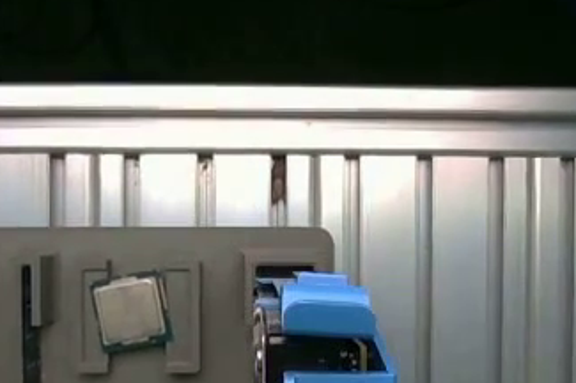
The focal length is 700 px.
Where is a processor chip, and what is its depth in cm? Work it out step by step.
Pixel: (133, 318)
Endpoints: (97, 317), (166, 306)
Size in the image = √((166 - 97)² + (317 - 306)²) = 70 px
True size ≈ 3.6 cm
Distance = focal length · true size / size in the image = 700 · 3.6 / 70 = 36.0 cm
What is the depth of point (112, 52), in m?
1.16
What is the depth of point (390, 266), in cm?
38.5
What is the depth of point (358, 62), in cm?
115.8
